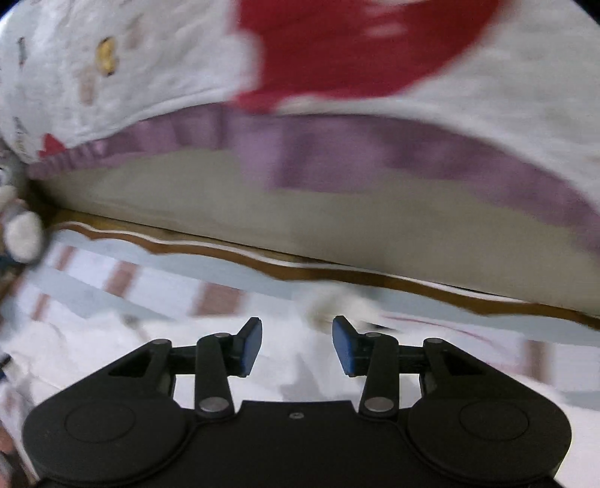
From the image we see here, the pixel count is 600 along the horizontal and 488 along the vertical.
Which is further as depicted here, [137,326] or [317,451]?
[137,326]

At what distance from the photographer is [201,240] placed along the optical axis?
38.1 centimetres

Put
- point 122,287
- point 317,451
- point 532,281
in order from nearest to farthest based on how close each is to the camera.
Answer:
1. point 317,451
2. point 532,281
3. point 122,287

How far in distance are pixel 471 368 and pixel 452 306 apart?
0.727 feet

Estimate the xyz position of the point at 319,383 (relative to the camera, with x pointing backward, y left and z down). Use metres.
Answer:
(-0.241, -0.023, 0.114)

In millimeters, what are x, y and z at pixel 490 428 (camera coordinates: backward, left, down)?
(-41, -42, 36)

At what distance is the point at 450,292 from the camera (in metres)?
0.270

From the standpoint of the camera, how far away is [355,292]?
0.295 metres

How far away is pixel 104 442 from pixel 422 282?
31.0 centimetres

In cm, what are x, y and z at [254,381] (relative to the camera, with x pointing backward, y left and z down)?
(-25.0, 3.9, 11.7)

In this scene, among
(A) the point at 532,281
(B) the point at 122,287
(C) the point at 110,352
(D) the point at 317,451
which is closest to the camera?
(D) the point at 317,451

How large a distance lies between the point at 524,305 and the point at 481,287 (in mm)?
62

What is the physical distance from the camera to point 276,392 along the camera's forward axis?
24.1 cm

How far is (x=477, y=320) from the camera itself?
243 millimetres

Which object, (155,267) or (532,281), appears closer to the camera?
(532,281)

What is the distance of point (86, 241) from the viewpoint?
44.7 cm

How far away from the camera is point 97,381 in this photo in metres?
0.056

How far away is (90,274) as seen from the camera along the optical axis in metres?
0.387

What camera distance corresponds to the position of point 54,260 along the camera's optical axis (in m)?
0.438

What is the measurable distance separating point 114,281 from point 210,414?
40.7 centimetres

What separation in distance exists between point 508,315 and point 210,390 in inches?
12.16

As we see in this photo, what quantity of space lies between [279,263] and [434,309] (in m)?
0.185
